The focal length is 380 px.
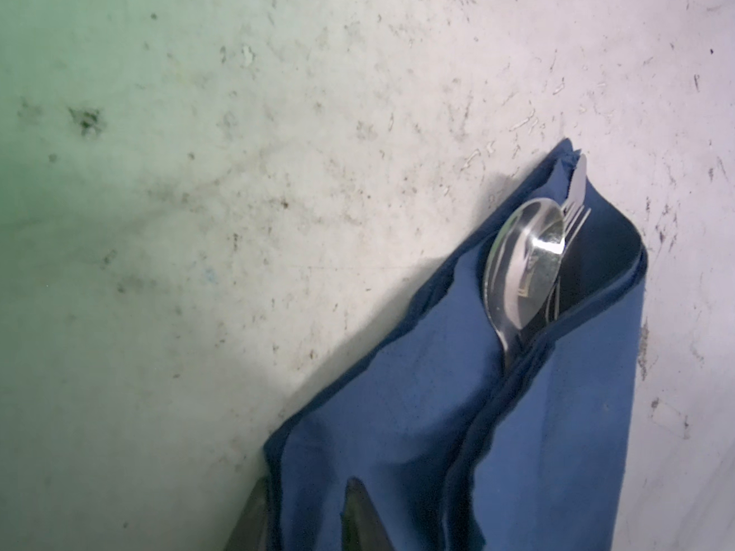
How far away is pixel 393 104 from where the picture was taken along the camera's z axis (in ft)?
0.413

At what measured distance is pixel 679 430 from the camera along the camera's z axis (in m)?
0.246

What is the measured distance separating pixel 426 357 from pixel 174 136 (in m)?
0.092

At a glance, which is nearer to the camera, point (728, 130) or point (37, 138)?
point (37, 138)

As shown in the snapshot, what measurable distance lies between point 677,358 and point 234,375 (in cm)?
26.4

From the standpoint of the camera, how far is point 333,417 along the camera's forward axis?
10.4 centimetres

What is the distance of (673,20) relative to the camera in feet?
0.851

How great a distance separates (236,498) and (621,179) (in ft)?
0.738

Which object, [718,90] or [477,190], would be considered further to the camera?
[718,90]

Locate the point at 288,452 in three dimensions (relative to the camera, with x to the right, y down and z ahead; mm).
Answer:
(-21, 43, 96)

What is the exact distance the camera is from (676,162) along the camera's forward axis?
25.5cm

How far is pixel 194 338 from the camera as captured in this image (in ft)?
0.280

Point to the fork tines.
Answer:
[575,218]

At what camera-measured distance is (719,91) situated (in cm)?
30.0

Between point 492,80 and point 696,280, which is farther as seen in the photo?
point 696,280

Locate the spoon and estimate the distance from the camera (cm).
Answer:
(524,270), 14.1 cm

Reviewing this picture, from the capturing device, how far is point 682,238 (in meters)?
0.257

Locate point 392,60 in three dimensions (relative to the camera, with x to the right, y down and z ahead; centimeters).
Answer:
(0.7, -6.5, 12.6)

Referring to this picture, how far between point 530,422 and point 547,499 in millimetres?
29
